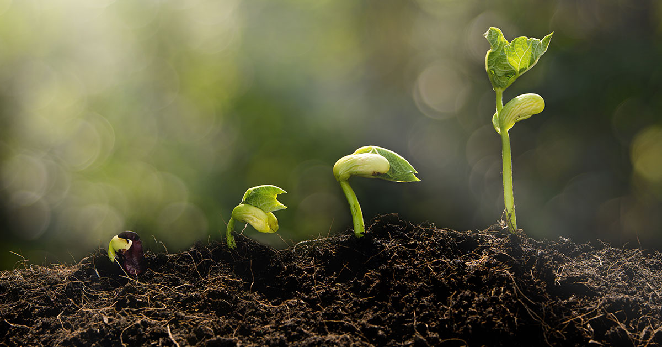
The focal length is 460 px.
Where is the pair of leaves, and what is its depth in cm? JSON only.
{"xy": [512, 56], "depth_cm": 15.8}
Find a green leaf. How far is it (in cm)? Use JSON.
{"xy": [395, 164], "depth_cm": 16.1}
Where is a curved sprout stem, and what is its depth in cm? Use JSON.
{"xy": [354, 209], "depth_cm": 16.9}
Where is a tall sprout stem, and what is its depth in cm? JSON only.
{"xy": [506, 171], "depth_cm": 16.6}
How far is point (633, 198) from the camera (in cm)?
20.4
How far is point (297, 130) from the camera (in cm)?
22.9
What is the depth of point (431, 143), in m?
0.22
